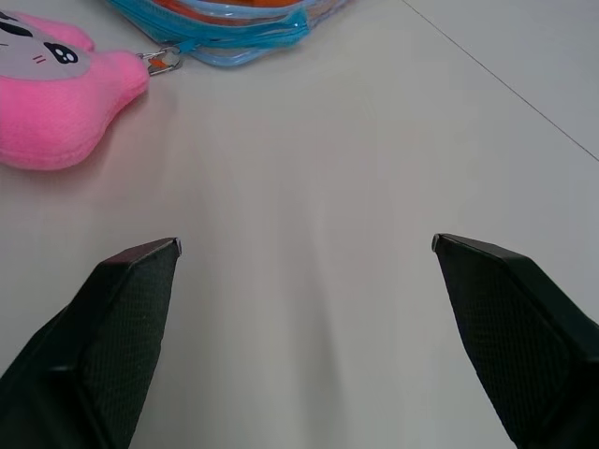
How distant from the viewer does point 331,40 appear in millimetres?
281

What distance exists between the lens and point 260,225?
0.197m

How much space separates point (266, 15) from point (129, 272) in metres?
0.210

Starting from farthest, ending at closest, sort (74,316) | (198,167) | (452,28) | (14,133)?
(452,28), (198,167), (14,133), (74,316)

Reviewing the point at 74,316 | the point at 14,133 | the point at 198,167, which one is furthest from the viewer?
the point at 198,167

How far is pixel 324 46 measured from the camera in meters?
0.275

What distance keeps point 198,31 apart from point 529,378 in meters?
0.234

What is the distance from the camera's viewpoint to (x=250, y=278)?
7.18 inches

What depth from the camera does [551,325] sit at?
0.060 metres

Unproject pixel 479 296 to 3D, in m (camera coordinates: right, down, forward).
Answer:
(0.040, 0.016, 0.079)

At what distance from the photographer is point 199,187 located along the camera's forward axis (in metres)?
0.200

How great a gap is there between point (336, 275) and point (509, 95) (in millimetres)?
217

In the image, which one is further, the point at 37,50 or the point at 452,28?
the point at 452,28

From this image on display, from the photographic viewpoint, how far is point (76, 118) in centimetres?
15.9

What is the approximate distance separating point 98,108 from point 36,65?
0.028m

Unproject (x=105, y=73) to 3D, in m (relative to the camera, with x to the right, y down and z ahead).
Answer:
(-0.093, -0.074, 0.179)

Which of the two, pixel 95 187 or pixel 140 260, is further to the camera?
pixel 95 187

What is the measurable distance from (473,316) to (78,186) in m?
0.186

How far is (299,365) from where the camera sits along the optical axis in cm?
16.6

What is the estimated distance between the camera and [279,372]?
0.163m

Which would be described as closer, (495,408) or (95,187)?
(495,408)

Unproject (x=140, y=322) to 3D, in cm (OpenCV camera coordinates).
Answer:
(-3.1, 2.0, 7.4)

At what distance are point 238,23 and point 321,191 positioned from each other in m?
0.116
